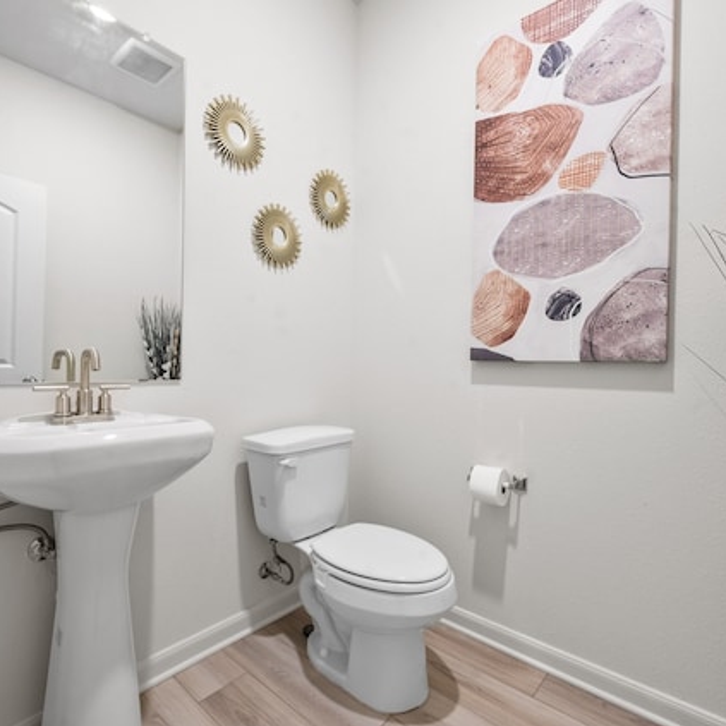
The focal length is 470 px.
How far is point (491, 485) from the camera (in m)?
1.550
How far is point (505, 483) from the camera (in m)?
1.571
